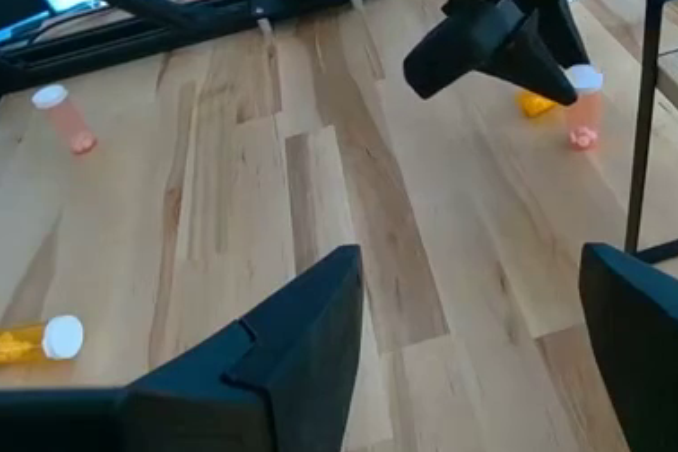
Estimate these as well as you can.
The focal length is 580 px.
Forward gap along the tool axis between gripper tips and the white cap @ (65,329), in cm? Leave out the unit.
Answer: 21.1
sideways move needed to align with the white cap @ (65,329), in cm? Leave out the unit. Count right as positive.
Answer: -24.1
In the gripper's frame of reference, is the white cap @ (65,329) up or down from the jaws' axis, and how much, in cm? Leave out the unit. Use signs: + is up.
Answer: -17.0
